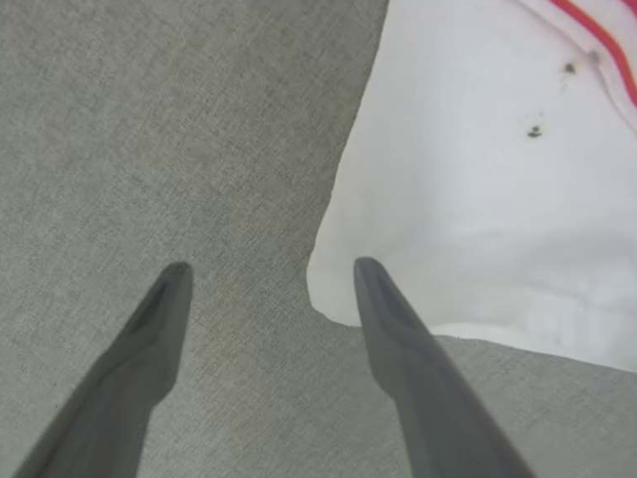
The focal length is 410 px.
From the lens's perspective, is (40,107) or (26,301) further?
(26,301)

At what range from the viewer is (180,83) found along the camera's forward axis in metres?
0.149

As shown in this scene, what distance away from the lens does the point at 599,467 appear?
19.1 cm

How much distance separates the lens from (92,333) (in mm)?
182

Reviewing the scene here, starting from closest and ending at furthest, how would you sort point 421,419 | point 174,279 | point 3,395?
1. point 421,419
2. point 174,279
3. point 3,395

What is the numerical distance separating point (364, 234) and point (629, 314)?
0.104 metres

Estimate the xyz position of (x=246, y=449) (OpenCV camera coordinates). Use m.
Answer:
(-0.034, 0.100, 0.191)

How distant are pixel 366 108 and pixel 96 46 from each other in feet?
0.345

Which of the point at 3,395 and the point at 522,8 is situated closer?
the point at 522,8

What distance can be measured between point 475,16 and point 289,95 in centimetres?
6.5

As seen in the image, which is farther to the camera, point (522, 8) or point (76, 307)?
point (76, 307)

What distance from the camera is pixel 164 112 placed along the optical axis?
15.2 centimetres

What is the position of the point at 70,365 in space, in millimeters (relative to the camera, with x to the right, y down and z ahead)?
(-120, 61, 188)

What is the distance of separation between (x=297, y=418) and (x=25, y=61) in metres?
0.189

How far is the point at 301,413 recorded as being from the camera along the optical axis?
0.183 m

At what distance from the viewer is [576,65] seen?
134mm

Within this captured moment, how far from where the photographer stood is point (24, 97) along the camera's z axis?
0.519 ft

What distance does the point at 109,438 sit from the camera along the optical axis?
6.4cm

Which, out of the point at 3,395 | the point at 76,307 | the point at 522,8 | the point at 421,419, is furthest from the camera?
the point at 3,395

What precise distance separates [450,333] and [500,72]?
0.098 m

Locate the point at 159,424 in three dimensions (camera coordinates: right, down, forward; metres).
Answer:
(-0.077, 0.089, 0.191)

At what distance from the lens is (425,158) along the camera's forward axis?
0.147m

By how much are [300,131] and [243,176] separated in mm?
28
